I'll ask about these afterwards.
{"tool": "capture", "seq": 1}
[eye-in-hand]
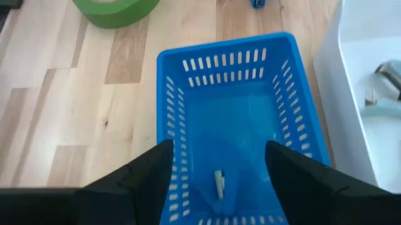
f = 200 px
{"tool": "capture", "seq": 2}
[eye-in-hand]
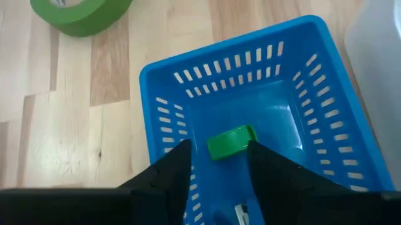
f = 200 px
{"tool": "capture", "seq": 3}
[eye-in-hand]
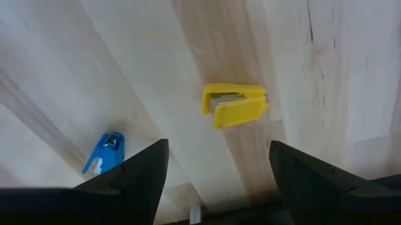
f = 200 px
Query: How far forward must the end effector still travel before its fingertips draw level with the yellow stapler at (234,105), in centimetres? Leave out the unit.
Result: 1.2
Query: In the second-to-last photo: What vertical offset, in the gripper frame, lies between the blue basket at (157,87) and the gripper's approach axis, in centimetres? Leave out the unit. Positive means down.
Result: -2.5
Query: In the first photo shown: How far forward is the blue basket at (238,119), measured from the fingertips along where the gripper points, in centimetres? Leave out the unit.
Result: 9.0
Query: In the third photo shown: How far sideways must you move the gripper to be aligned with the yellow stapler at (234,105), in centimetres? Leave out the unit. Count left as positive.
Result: -0.8
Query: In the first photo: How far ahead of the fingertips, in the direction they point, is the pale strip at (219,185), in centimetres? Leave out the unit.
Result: 4.2
